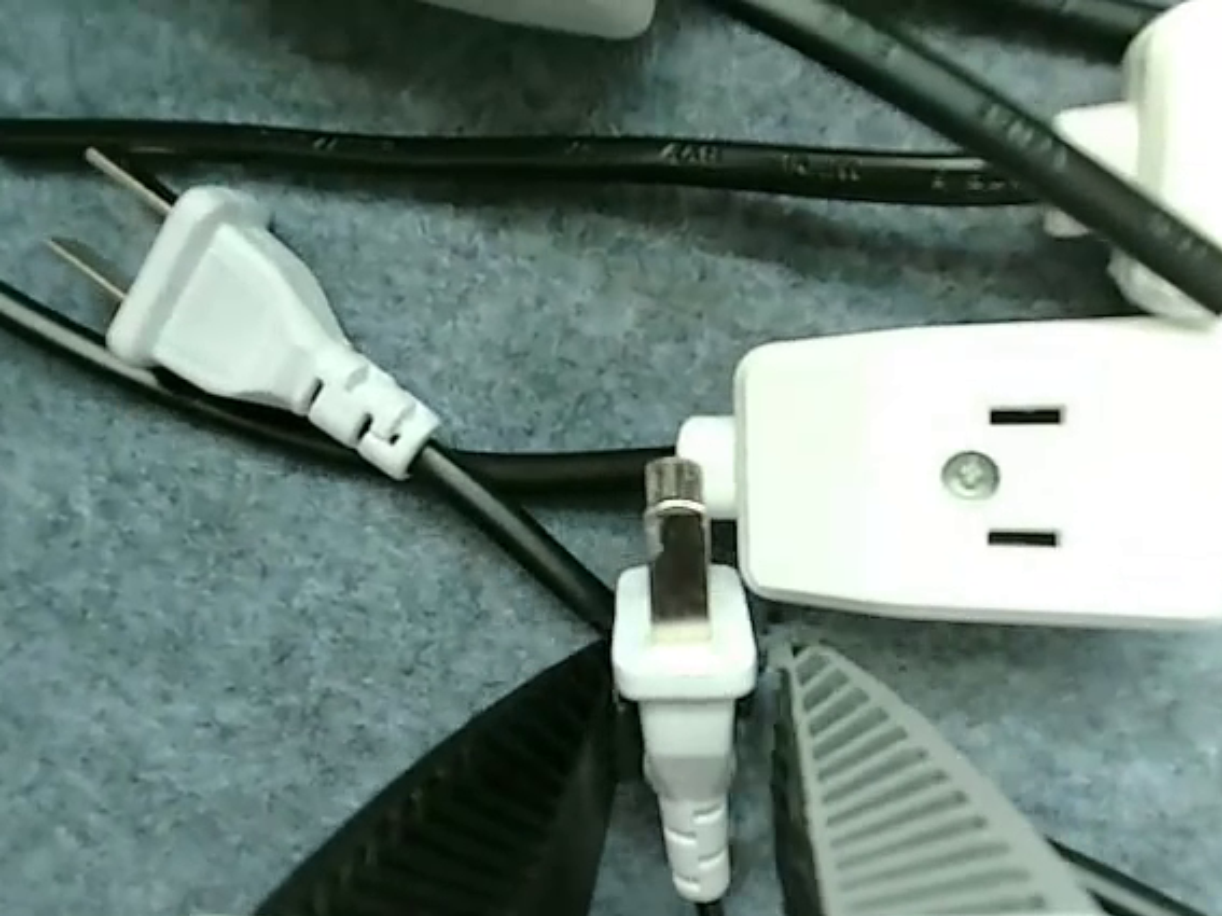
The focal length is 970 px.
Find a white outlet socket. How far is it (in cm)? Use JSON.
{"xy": [992, 462], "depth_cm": 9.8}
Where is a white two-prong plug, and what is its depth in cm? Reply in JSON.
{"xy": [686, 639], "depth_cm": 10.9}
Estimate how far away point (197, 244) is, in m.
0.116
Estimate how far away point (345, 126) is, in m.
0.124
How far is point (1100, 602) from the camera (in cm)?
9.8
